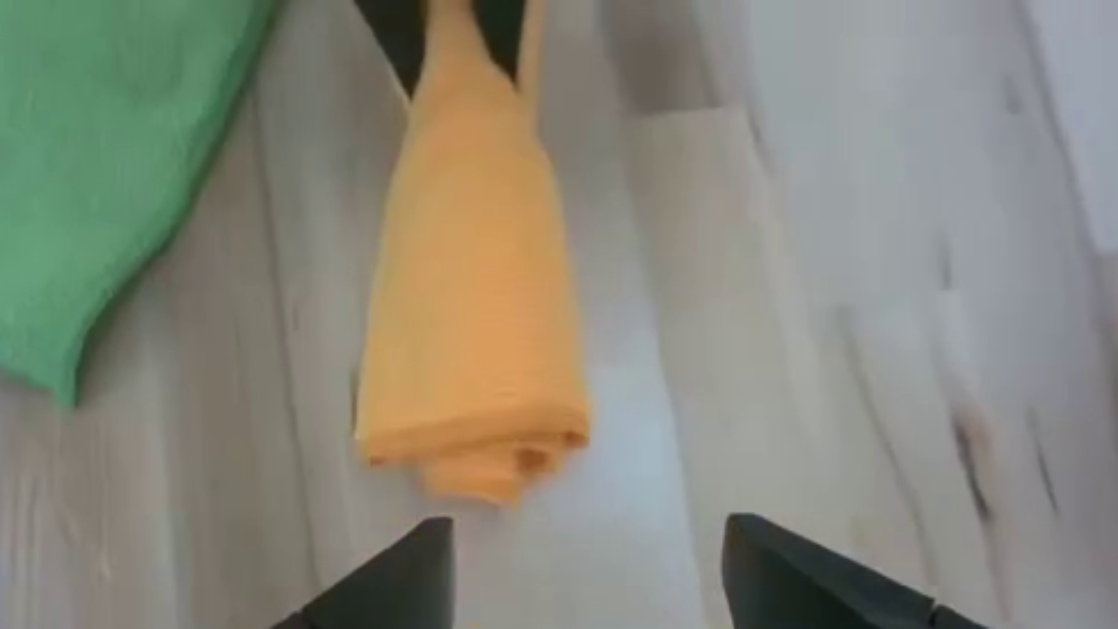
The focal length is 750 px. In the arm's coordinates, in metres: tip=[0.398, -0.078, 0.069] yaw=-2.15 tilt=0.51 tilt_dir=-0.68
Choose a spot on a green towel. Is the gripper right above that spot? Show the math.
Green towel: at (5, 124)
Spot straight below the gripper: (542, 534)
Error right in the image: about -0.143 m
Error up in the image: about 0.106 m
Image right, in the arm's axes = (cos(yaw), sin(yaw)) = (cos(-2.15), sin(-2.15)) = (-0.547, -0.837)
Image up, in the arm's axes = (-sin(yaw), cos(yaw)) = (0.837, -0.547)
Move = error right * image right + error up * image up = -0.143 * (-0.547, -0.837) + 0.106 * (0.837, -0.547) = (0.167, 0.062) m
New position = tip + move = (0.398, -0.078) + (0.167, 0.062) = (0.565, -0.016) m
Length of the move = sqrt(0.167^2 + 0.062^2) = 0.178 m
Lined up (within 0.02 m)? 0.178 >= 0.02, so no
